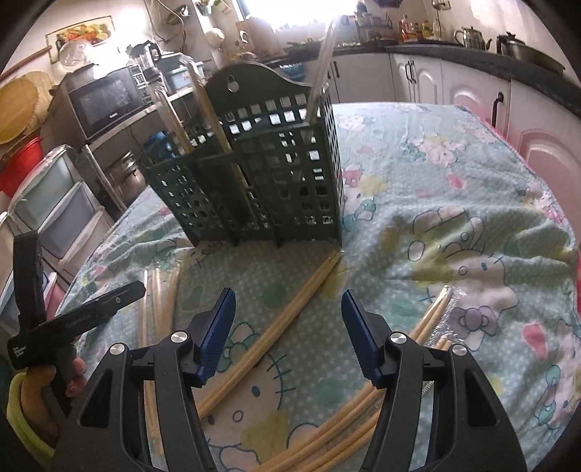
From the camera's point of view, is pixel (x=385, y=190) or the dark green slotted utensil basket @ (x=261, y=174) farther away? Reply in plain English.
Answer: Checking the dark green slotted utensil basket @ (x=261, y=174) against pixel (x=385, y=190), the farther from the camera turns out to be pixel (x=385, y=190).
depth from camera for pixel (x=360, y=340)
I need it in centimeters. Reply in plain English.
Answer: In camera coordinates, pixel (x=360, y=340) has a depth of 8.3 cm.
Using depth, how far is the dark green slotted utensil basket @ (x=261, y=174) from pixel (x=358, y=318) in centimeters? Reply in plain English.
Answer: The dark green slotted utensil basket @ (x=261, y=174) and pixel (x=358, y=318) are 11.9 cm apart.
